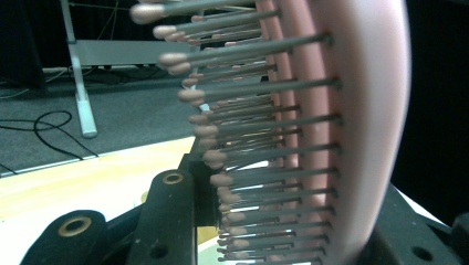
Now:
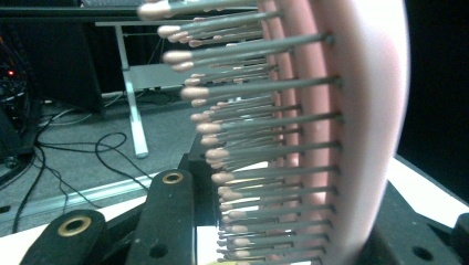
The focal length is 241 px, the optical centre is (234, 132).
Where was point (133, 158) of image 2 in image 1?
[79, 138]
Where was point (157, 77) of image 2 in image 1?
[108, 55]
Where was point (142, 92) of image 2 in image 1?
[89, 69]
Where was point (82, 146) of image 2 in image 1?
[17, 123]
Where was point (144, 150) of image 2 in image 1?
[92, 130]
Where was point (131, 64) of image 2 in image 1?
[78, 37]
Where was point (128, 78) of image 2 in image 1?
[75, 53]
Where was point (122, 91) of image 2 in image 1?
[66, 66]
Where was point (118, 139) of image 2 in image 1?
[62, 118]
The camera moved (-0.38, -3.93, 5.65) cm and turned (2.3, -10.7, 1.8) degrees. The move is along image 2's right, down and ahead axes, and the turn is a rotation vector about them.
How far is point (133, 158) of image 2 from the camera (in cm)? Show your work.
Match in image 1: (79, 138)
Lens distortion: small
Corrected for the turn = (79, 138) rotated by (-2.3, 10.7, -1.8) degrees = (137, 150)
Disparity in y = 150 - 158 = -8 px, too small to triangulate
Estimated depth ~ 133.5 cm
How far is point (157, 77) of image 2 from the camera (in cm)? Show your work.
Match in image 1: (108, 55)
Lens distortion: small
Corrected for the turn = (108, 55) rotated by (-2.3, 10.7, -1.8) degrees = (160, 74)
Disparity in x = 160 - 157 = 3 px, too small to triangulate
Estimated depth ~ 156.0 cm
